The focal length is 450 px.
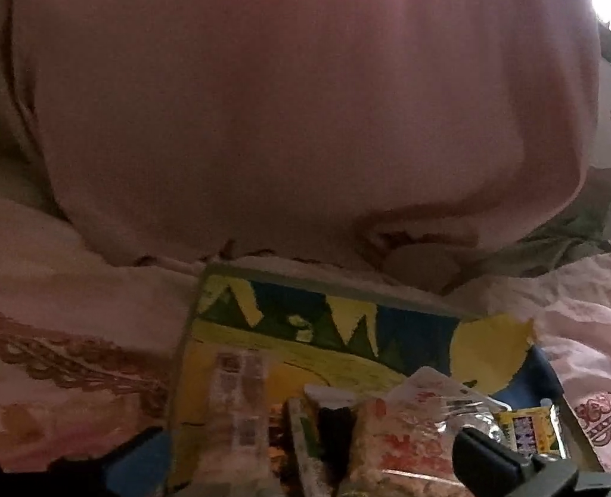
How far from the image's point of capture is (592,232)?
844 mm

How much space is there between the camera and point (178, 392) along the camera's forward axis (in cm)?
27.4

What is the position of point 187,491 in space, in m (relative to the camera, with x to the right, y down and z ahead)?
(-0.061, 0.121, 0.194)

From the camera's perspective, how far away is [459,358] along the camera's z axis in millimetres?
438

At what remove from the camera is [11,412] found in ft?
0.751

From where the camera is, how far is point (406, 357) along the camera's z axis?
421 millimetres

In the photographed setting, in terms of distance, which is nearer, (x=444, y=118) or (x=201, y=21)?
(x=201, y=21)

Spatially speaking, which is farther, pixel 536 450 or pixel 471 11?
pixel 471 11

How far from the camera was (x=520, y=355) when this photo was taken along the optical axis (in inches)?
17.04

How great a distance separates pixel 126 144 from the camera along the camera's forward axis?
52.8 centimetres

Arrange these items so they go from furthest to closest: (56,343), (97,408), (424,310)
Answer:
(424,310) > (56,343) > (97,408)

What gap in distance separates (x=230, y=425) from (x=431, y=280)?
0.507 meters

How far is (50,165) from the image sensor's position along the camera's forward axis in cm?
45.8

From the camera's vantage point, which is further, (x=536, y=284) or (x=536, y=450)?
(x=536, y=284)

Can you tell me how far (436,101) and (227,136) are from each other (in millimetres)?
284

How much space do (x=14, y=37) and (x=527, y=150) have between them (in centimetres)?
69.0

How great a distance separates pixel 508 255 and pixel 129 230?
0.606m

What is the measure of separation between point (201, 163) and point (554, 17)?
52.7cm

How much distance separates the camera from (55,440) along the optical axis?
8.89 inches

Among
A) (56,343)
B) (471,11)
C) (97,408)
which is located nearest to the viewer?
(97,408)

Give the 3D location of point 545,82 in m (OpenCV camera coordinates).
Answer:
(0.320, -0.240, 0.512)

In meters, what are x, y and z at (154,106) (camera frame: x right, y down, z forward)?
(-0.193, -0.190, 0.533)

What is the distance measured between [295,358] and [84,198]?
1.032 feet
